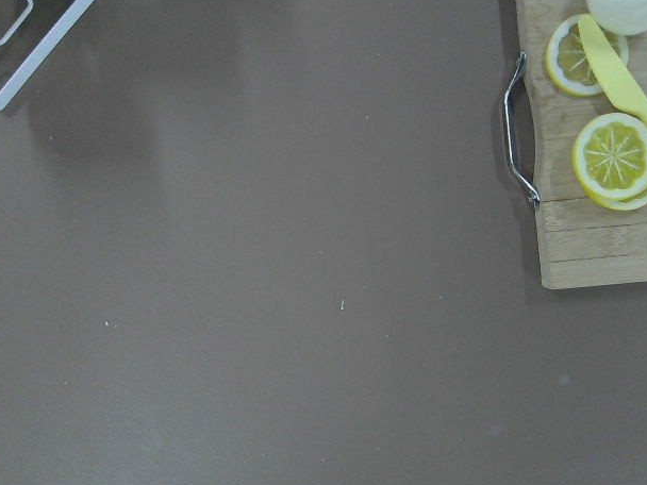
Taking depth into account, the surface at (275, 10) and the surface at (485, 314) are 28.2 centimetres apart.
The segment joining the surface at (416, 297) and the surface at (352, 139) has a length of 13.0 centimetres.
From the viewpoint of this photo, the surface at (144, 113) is 38.5 centimetres away.
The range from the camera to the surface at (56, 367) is 39.0 centimetres.
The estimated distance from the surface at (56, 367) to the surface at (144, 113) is 21.1 centimetres.
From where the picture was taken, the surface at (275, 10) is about 37.9 centimetres away.
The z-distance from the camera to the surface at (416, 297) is 37.6 centimetres.
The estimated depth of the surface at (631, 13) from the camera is 32.4 centimetres.
